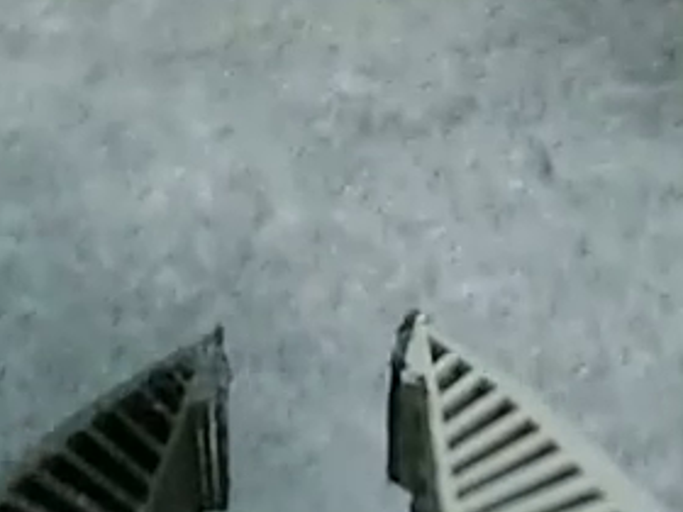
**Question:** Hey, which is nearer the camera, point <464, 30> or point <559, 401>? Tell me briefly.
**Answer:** Point <559, 401>.

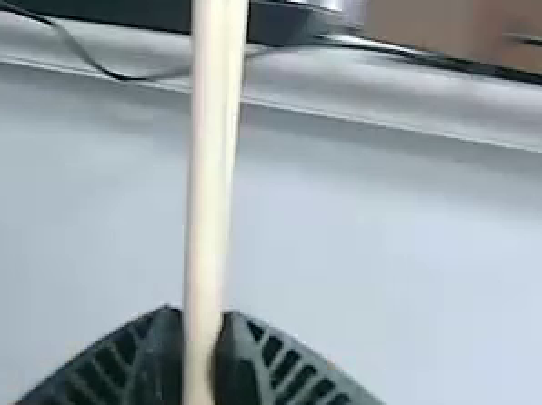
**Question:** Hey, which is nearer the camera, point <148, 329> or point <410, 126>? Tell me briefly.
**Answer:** Point <148, 329>.

